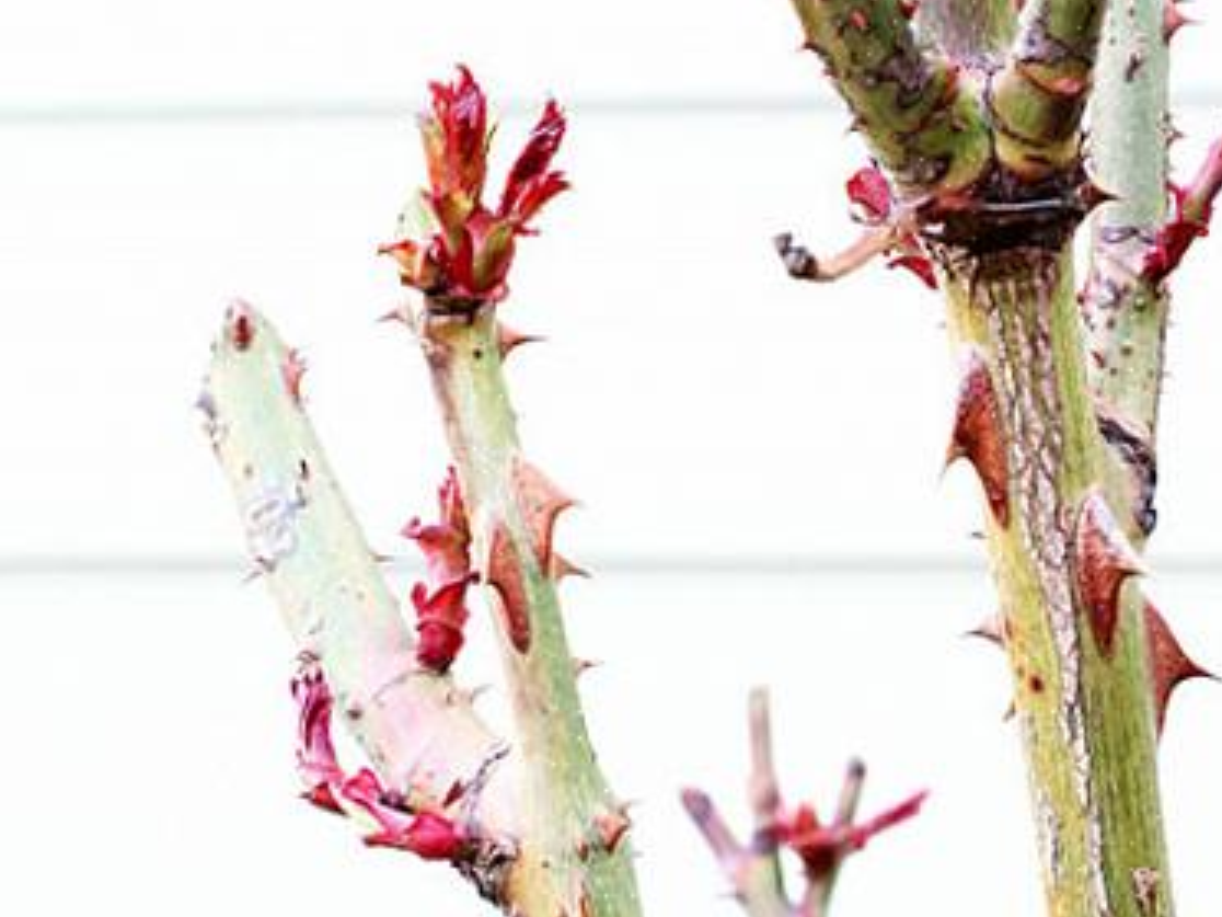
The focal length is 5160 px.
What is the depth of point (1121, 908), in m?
0.624
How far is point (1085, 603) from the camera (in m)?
0.613
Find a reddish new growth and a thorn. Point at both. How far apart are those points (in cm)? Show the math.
Reddish new growth: pixel (468, 205), depth ≈ 58.3 cm
Thorn: pixel (980, 435), depth ≈ 61.0 cm
Offset in the image plane ≈ 6.4 cm
Depth offset = 61.0 - 58.3 = 2.7 cm
Straight-line distance = sqrt(offset in the image plane^2 + depth offset^2) = sqrt(6.4^2 + 2.7^2) = 6.9 cm
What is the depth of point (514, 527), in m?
0.601
